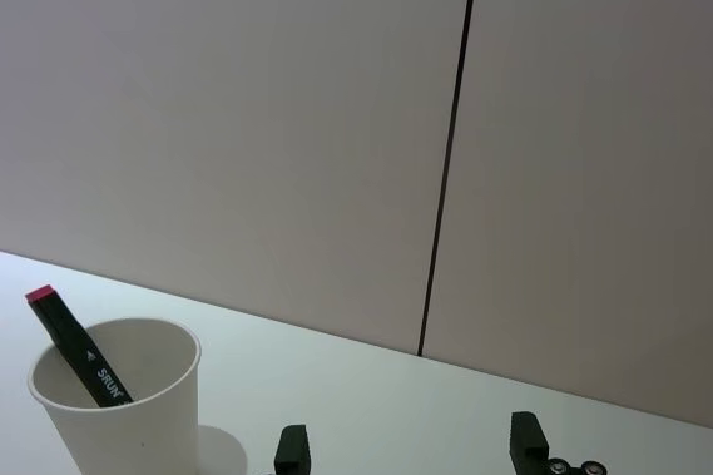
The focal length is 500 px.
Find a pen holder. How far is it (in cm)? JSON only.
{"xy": [122, 414], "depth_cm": 25.5}
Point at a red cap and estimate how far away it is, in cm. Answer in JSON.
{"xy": [41, 293], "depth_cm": 27.9}
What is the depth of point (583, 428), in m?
0.443
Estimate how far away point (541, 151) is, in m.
0.375
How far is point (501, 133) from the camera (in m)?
0.378
